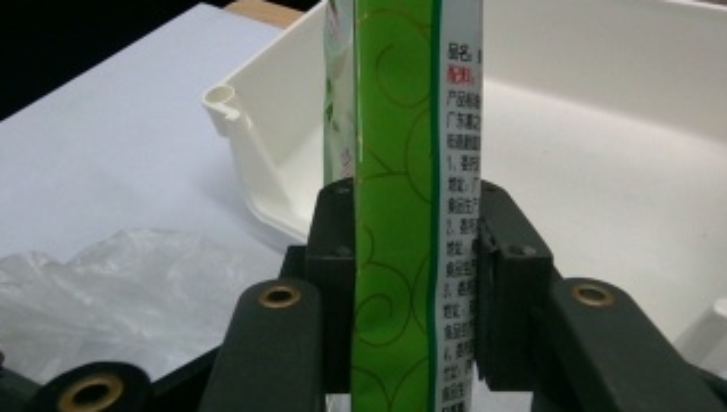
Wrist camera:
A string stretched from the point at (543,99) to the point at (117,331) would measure 30.7 cm.
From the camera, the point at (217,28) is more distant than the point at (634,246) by 23.7 cm.
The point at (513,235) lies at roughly 8.0 cm from the camera.
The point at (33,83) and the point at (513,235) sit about 128.1 cm from each other.
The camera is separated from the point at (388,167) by 7.3 cm.
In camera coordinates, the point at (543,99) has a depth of 35.1 cm.
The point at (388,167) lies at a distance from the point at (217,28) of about 48.6 cm.
